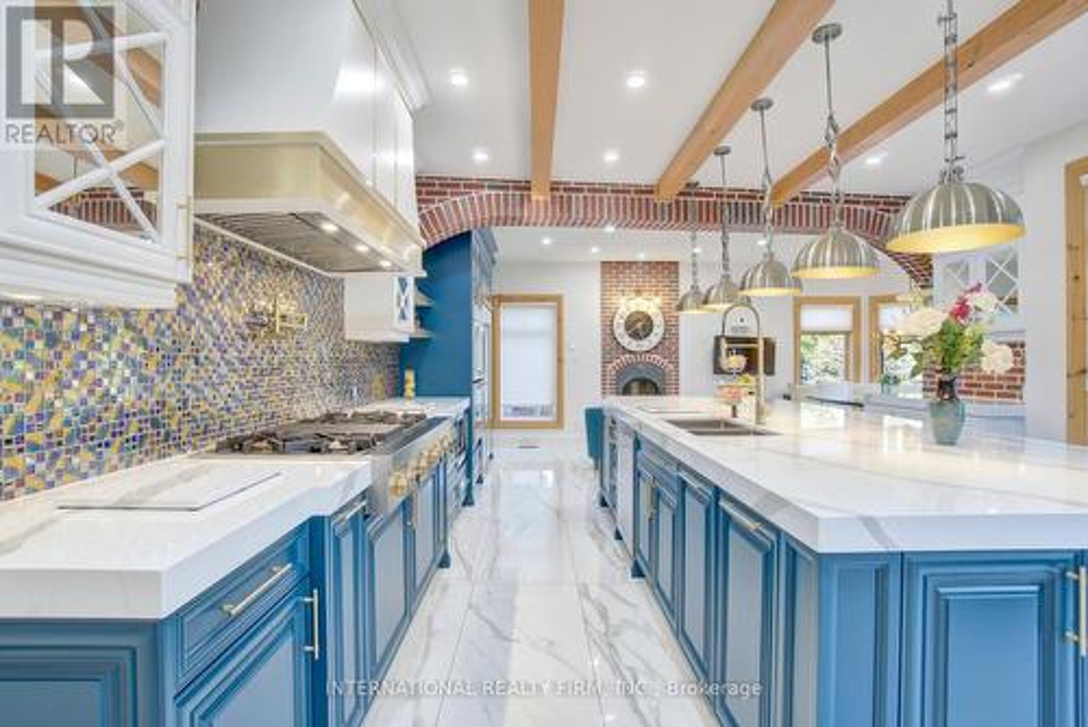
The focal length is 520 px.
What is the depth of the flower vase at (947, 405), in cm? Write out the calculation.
Opposite edges: (947, 374), (947, 445)
Real size ≈ 26.0 cm
Size in pixels = 445 - 374 = 71 px
Depth = focal length × real size / size in pixels = 520 × 26.0 / 71 = 190.4 cm
